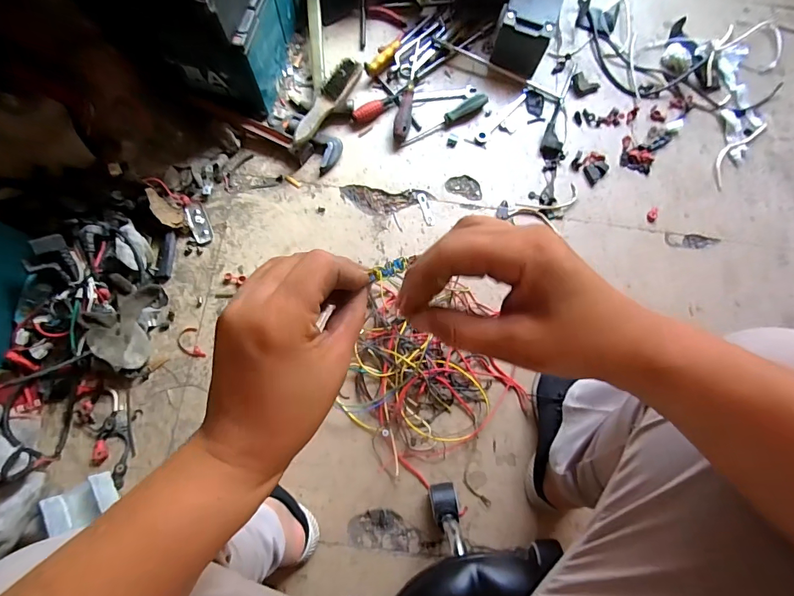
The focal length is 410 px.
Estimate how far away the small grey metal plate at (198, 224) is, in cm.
73.2
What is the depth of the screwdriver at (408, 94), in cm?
80.1
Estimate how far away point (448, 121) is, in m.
0.780
